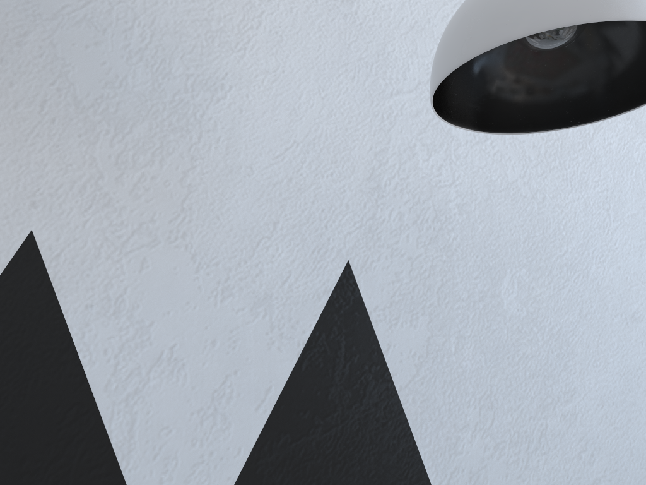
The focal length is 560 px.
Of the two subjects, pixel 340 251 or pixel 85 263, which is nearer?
pixel 85 263

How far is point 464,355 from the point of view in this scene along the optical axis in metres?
0.66

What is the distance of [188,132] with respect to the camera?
0.59 meters

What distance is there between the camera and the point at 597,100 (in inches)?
20.6

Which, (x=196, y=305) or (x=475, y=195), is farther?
(x=475, y=195)

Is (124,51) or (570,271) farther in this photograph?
(570,271)

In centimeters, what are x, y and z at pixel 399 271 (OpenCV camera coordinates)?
(9, 3, 65)

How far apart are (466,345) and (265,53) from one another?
0.41 meters

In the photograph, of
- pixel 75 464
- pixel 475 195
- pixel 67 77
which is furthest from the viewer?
pixel 475 195

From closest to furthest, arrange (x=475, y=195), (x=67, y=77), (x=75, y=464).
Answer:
1. (x=75, y=464)
2. (x=67, y=77)
3. (x=475, y=195)

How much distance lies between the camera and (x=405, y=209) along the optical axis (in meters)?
0.66

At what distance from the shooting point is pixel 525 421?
2.21 feet

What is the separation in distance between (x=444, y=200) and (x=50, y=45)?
0.46 metres

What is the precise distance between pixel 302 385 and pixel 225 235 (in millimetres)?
177

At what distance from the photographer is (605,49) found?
50 centimetres

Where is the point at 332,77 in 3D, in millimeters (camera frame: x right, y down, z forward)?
(11, -198, 654)

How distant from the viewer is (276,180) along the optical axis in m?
0.61

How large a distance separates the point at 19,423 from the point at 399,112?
516 mm

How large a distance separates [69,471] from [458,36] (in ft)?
1.63

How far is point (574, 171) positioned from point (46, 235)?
65 centimetres

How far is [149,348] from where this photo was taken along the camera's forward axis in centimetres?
54

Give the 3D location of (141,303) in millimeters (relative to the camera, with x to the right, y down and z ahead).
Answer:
(-177, 55, 547)

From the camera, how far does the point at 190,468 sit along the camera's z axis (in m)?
0.54
